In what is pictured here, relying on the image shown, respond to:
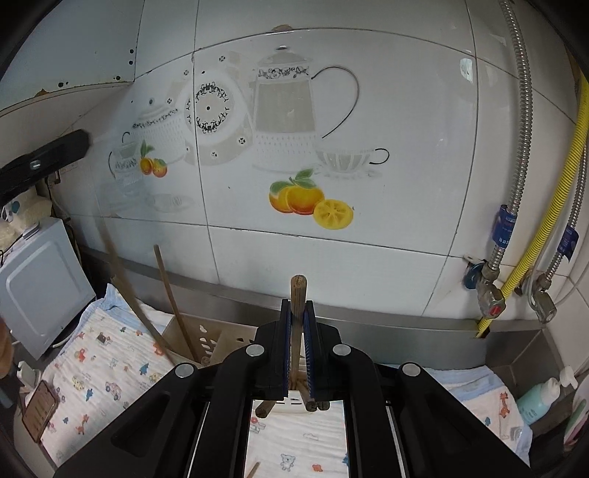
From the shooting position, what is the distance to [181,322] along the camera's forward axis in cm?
26.4

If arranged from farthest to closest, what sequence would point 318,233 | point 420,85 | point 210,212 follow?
point 210,212
point 318,233
point 420,85

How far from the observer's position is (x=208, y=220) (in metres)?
0.307

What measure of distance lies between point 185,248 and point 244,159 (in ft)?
0.621

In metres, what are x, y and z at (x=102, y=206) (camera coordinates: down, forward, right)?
(-0.098, 0.365, -0.426)

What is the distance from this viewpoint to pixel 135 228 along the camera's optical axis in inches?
14.31

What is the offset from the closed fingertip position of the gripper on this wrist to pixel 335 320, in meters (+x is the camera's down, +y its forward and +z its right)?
(0.064, 0.182, 0.059)

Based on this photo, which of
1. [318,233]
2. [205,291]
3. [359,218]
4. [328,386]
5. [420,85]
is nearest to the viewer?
[328,386]

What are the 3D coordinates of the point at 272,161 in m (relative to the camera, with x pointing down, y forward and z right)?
(-0.100, 0.242, -0.024)

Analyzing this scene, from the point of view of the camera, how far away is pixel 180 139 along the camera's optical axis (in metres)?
0.250

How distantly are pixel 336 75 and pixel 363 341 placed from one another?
356 millimetres

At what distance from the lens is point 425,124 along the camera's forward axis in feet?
0.579

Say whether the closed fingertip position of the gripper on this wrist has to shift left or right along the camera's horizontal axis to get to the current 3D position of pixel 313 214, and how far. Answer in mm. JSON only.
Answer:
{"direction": "right", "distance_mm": 22}

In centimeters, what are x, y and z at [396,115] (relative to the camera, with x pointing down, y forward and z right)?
(-13.5, 18.1, 10.3)

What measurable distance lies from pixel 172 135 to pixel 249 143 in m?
0.121

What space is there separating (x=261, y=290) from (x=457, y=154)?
0.327 m

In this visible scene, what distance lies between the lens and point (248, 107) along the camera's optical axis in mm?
213

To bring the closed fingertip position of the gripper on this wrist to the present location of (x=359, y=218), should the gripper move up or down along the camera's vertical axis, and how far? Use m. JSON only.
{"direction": "up", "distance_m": 0.073}

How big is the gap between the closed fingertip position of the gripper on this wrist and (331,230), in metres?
0.158

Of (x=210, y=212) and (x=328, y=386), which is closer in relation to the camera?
(x=328, y=386)

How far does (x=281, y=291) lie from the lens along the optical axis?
1.114 feet

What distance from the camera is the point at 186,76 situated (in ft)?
0.657

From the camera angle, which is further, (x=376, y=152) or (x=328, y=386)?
(x=376, y=152)

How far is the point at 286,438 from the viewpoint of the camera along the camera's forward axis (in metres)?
0.241

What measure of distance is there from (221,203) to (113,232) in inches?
13.25

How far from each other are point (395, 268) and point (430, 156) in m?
0.147

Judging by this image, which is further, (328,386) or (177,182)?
(177,182)
